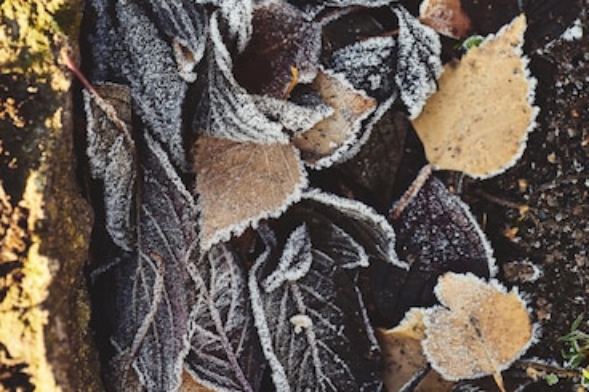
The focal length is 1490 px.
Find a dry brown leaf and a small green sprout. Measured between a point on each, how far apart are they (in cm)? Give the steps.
Dry brown leaf: pixel (480, 108), depth: about 45.9 cm
Small green sprout: pixel (583, 352), depth: about 47.2 cm
Offset across the image: about 8.6 cm
Depth offset = 47.2 - 45.9 = 1.3 cm
Total distance = sqrt(offset across the image^2 + depth offset^2) = sqrt(8.6^2 + 1.3^2) = 8.7 cm
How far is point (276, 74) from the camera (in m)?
0.450
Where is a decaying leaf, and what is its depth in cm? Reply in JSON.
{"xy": [317, 340], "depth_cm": 46.0}
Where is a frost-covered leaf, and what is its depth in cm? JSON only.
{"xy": [157, 282], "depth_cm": 44.2}
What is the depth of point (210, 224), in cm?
44.5
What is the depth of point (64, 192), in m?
0.419
